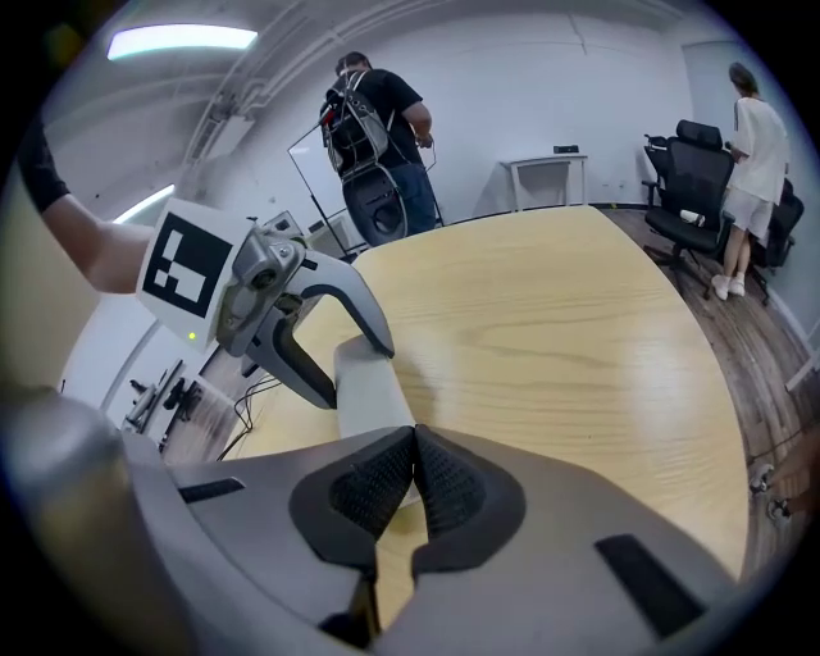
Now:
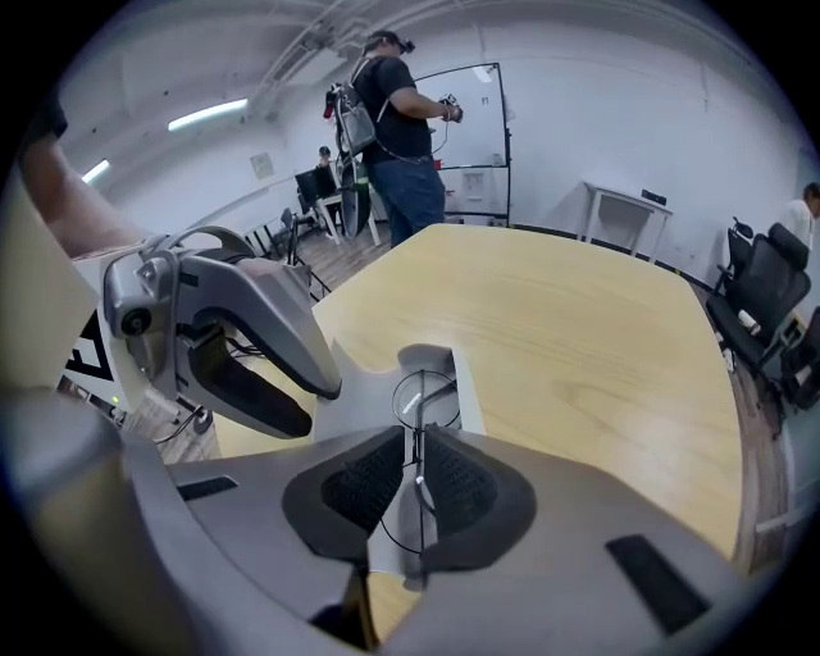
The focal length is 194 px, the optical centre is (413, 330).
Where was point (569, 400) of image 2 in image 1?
[474, 345]
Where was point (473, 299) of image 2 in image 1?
[393, 301]
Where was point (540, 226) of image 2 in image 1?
[473, 216]
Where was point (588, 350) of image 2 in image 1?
[488, 301]
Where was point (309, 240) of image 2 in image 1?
hidden
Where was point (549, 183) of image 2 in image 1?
[468, 176]
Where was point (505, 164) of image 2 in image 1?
hidden
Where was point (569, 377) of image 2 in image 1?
[472, 328]
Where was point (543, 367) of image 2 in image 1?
[449, 328]
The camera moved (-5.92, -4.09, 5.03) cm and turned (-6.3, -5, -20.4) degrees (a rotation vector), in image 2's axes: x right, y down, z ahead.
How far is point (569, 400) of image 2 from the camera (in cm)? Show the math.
Match in image 1: (474, 345)
Lens distortion: too large to triangulate
Estimated depth ≈ 13.2 cm
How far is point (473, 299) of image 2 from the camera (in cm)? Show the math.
Match in image 1: (393, 301)
Lens distortion: small
Corrected for the turn = (393, 301) rotated by (6.3, 5, 20.4) degrees = (425, 277)
Shift in x = 425 − 473 = -48 px
Pixels from centre = 425 − 413 = 12 px
Depth = (focal length × move right − pixels from centre × move ahead) ÷ shift = (194 × (-5.92) − 12 × 5.03) ÷ (-48) = (-1148.48 − 60.36) ÷ (-48) = -1208.84 ÷ (-48) = 25.2 cm
